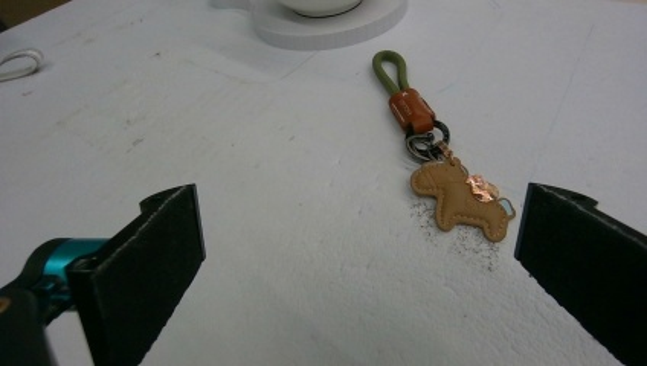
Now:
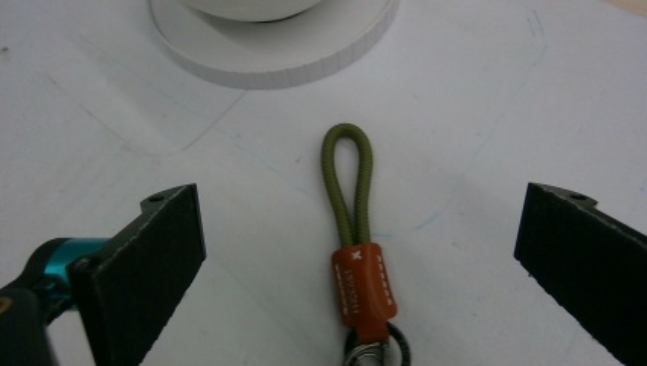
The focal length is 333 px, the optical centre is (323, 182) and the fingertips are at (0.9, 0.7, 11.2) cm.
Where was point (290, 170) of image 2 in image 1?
[353, 77]
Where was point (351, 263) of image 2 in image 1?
[402, 97]
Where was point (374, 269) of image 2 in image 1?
[416, 97]
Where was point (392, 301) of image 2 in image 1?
[431, 112]
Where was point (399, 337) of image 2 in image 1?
[442, 128]
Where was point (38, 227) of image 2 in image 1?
[191, 121]
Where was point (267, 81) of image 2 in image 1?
[332, 40]
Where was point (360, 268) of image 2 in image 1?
[408, 98]
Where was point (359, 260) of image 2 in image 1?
[406, 95]
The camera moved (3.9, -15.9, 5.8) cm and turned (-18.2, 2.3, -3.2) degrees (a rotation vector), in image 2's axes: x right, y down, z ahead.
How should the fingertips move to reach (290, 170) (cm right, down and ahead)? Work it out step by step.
In image 1: (353, 77)
Lens distortion: small
Without the rotation = (353, 77) rotated by (18.2, -2.3, 3.2) degrees = (354, -55)
Shift in y = -55 - 170 = -225 px
Pixels from centre = -55 - 182 = -237 px
Depth = (focal length * move down - pixels from centre * move ahead) / shift = (333 * (-15.9) - (-237) * 5.8) / (-225) = (-5294.7 - (-1374.6)) / (-225) = -3920.1 / (-225) = 17.4 cm
Right of the camera = (x - centre x) * depth / focal length = (290 - 323) * 17.4 / 333 = -1.7 cm
Down from the camera = (y - centre y) * depth / focal length = (170 - 182) * 17.4 / 333 = -0.6 cm
Offset = (right, down, depth) - fingertips = (-1.7, -0.6, 17.4) - (0.9, 0.7, 11.2) = (-2.6, -1.3, 6.2) cm
Is that point where the fingertips would close? no
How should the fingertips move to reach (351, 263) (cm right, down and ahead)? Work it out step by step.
In image 1: (402, 97)
Lens distortion: small
Without the rotation = (402, 97) rotated by (18.2, -2.3, 3.2) degrees = (407, -23)
Shift in y = -23 - 263 = -286 px
Pixels from centre = -23 - 182 = -205 px
Depth = (focal length * move down - pixels from centre * move ahead) / shift = (333 * (-15.9) - (-205) * 5.8) / (-286) = (-5294.7 - (-1189)) / (-286) = -4105.7 / (-286) = 14.4 cm
Right of the camera = (x - centre x) * depth / focal length = (351 - 323) * 14.4 / 333 = 1.2 cm
Down from the camera = (y - centre y) * depth / focal length = (263 - 182) * 14.4 / 333 = 3.5 cm
Offset = (right, down, depth) - fingertips = (1.2, 3.5, 14.4) - (0.9, 0.7, 11.2) = (0.3, 2.8, 3.2) cm
Is that point where the fingertips would close? no
